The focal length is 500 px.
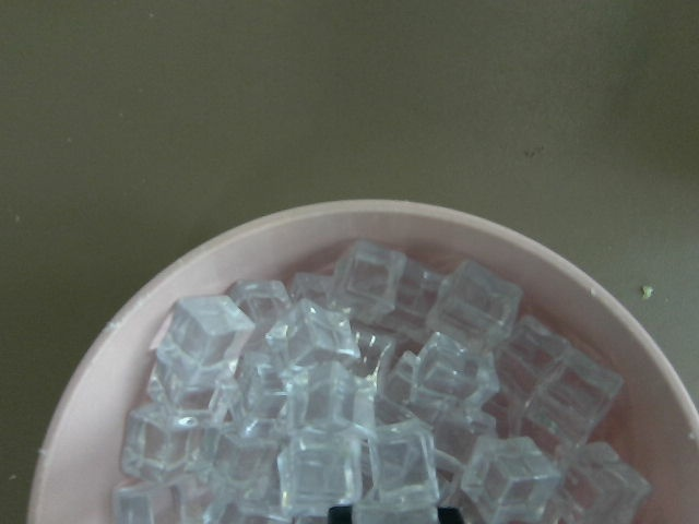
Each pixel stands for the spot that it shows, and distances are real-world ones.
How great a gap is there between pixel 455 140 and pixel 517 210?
0.046 meters

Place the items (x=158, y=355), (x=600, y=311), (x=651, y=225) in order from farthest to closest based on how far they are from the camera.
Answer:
1. (x=651, y=225)
2. (x=158, y=355)
3. (x=600, y=311)

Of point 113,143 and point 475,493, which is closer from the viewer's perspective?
point 475,493

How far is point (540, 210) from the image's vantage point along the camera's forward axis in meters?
0.246

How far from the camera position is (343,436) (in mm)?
159

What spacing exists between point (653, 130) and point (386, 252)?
16.5 cm

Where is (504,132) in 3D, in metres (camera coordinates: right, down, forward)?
(0.076, -0.063, 0.250)

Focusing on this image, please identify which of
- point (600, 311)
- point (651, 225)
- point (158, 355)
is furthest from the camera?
point (651, 225)

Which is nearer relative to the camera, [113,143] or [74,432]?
[74,432]

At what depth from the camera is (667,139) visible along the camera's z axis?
24.6 cm

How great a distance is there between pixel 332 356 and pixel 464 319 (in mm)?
47

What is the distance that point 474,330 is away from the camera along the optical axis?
0.570ft

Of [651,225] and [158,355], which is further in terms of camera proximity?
[651,225]

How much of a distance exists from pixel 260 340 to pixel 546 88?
7.34 inches

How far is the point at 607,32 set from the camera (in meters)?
0.251

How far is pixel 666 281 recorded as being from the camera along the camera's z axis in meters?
0.241

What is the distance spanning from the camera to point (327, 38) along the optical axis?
25.7 cm

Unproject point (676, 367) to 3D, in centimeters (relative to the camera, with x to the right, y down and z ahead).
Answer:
(15.4, 5.1, 23.7)

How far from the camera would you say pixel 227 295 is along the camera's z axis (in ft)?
0.596

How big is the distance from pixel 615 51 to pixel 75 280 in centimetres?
29.3

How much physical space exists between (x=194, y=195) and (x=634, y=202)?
216mm

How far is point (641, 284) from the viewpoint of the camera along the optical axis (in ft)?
0.791

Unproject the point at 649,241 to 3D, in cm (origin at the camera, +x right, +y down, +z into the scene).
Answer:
(14.4, -0.9, 24.3)
